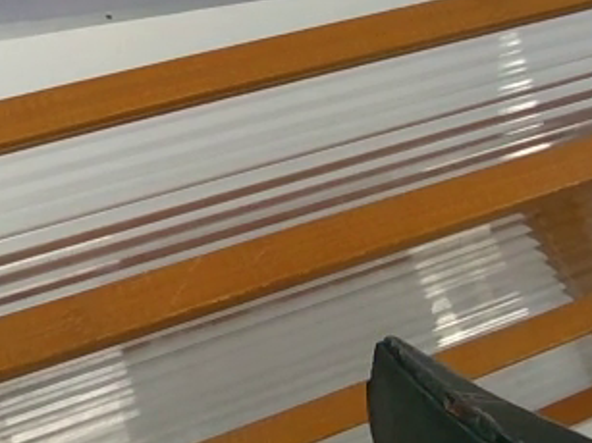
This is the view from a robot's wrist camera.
Query: Give the depth of point (390, 245) relative to the camera. Answer in millimeters.
Result: 287 mm or so.
Query: Not the pixel distance, the real one: how far is point (390, 245) from point (421, 106)? Answer in millimeters.
Result: Just about 78 mm.
Query: What distance is point (207, 253) from the camera at? Answer in millimeters.
Result: 266 mm from the camera.
